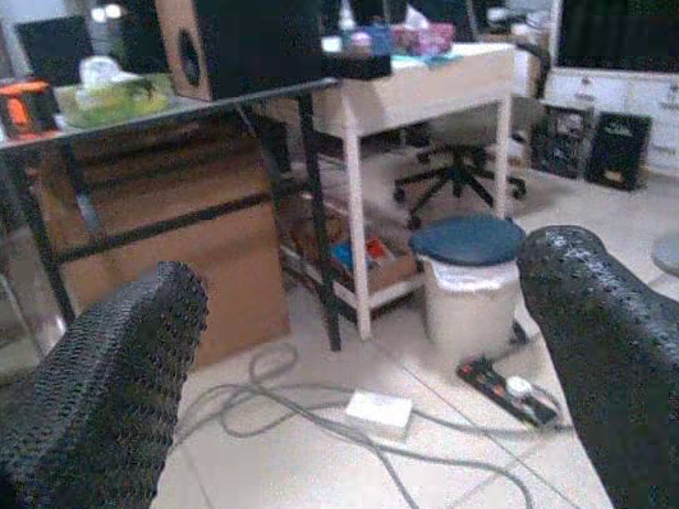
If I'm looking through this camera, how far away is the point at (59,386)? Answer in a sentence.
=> From the viewpoint of this photo, the point at (59,386) is 6.3 centimetres away.
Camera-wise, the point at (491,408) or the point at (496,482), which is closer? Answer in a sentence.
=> Measured from the camera, the closer of the point at (491,408) and the point at (496,482) is the point at (496,482).
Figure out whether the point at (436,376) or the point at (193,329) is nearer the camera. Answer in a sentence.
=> In the depth comparison of the point at (193,329) and the point at (436,376), the closer one is the point at (193,329).
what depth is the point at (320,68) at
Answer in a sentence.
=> The camera is separated from the point at (320,68) by 110.6 centimetres.
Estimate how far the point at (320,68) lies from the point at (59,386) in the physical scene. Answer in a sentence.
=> The point at (59,386) and the point at (320,68) sit about 112.3 centimetres from each other.
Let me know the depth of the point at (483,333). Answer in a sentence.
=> The depth of the point at (483,333) is 127.2 centimetres.
